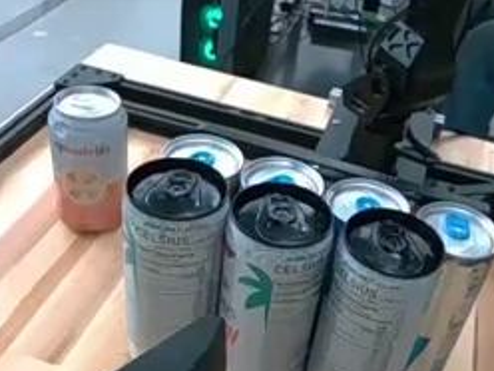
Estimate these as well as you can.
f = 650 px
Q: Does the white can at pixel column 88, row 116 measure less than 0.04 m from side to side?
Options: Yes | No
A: No
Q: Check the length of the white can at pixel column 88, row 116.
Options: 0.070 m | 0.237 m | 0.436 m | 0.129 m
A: 0.129 m
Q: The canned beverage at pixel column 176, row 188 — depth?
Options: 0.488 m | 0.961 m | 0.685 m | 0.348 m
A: 0.348 m
